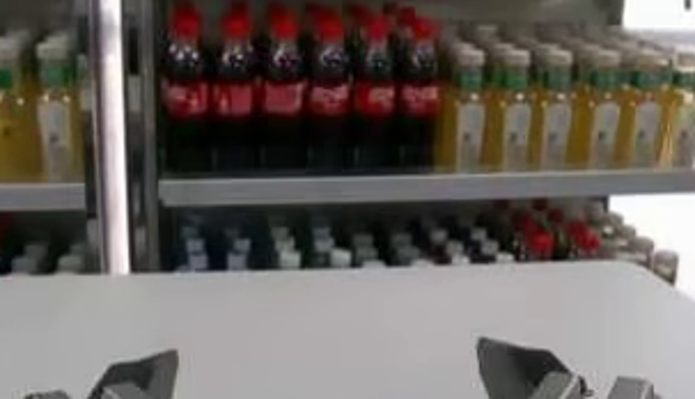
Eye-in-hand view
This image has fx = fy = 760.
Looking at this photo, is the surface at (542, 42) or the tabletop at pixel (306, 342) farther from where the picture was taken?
The surface at (542, 42).
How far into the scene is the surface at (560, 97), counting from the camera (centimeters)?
Approximately 120.2 cm.
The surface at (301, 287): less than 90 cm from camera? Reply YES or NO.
YES.
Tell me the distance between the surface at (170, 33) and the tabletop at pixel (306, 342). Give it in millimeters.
Approximately 716 mm.
